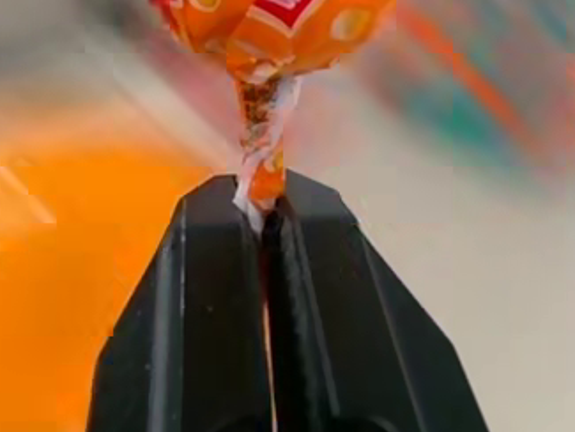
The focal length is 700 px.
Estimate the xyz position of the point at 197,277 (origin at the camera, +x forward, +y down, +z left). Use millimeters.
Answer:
(71, 6, 9)

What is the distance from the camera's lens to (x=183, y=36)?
86 mm

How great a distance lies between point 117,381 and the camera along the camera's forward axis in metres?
0.063

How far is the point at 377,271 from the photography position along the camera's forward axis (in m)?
0.075

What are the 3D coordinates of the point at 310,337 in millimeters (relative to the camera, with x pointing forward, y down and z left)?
(67, 11, -2)

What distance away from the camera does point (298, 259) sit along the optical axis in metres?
0.075

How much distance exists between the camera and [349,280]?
0.073 metres

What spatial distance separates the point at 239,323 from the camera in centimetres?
6.7

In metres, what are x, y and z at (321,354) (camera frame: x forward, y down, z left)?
(0.066, 0.012, -0.003)

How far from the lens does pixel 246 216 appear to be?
3.27 inches

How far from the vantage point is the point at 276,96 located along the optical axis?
8.7 centimetres

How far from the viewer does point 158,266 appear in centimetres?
7.4
